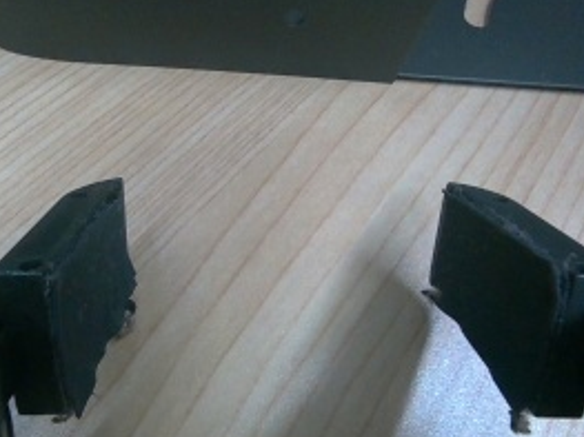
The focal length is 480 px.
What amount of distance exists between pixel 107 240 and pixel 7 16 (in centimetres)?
7.5

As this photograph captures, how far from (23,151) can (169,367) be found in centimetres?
6.3

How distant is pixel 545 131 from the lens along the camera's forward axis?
141 mm

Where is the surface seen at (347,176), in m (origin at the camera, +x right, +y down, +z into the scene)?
(0.013, -0.011, 0.123)

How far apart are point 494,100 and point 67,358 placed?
13.0 cm

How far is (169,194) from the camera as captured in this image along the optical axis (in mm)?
112

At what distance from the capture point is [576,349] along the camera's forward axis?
0.219 ft

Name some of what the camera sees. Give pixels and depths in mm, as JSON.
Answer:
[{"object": "dark slotted metal stand", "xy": [212, 1], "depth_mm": 110}]

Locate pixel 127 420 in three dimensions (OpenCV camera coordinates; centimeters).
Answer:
(-3.1, 3.8, 9.0)

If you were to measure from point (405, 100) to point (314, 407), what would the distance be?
0.279 ft

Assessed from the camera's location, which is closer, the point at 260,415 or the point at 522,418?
the point at 522,418

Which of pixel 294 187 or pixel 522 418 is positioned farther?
pixel 294 187

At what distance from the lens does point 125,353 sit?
0.312ft

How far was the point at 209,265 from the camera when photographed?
10.6 centimetres

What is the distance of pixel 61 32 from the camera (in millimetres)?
115

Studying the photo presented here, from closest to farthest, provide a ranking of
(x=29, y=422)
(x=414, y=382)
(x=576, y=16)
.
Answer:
(x=29, y=422) < (x=414, y=382) < (x=576, y=16)

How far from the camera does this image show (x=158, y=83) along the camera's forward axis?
0.126 meters

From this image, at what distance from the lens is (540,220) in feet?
0.252
